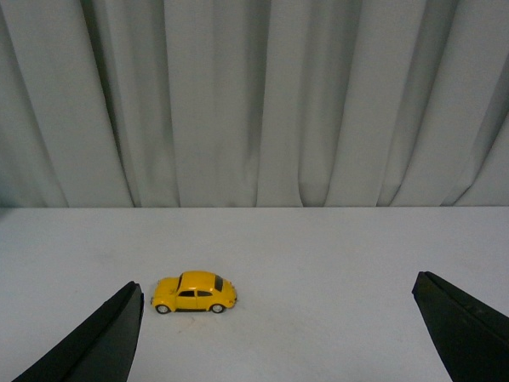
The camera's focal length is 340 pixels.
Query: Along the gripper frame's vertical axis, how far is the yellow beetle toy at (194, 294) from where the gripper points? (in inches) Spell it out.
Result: Down: eight inches.
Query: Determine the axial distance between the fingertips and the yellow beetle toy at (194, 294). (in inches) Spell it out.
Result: Eight inches.
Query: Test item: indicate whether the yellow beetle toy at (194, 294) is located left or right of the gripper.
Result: Left.
